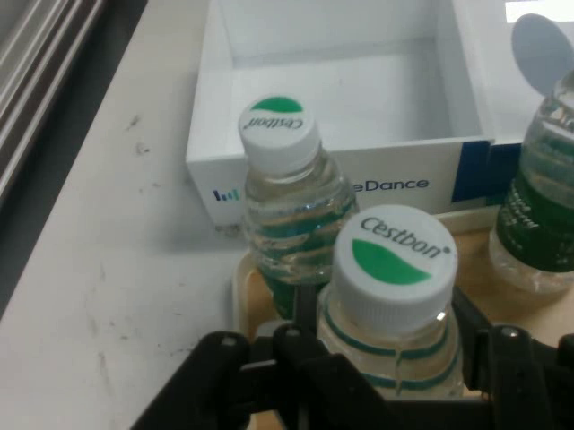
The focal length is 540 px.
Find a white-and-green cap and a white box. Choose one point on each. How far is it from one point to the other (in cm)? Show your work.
White-and-green cap: pixel (395, 262), depth ≈ 14.9 cm
White box: pixel (399, 82), depth ≈ 48.3 cm
Offset in the image plane ≈ 14.8 cm
Depth offset = 48.3 - 14.9 = 33.4 cm
Total distance = √(offset in the image plane² + depth offset²) = √(14.8² + 33.4²) = 36.5 cm
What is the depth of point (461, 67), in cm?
39.2
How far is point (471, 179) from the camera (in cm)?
36.9
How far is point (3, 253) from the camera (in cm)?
65.3
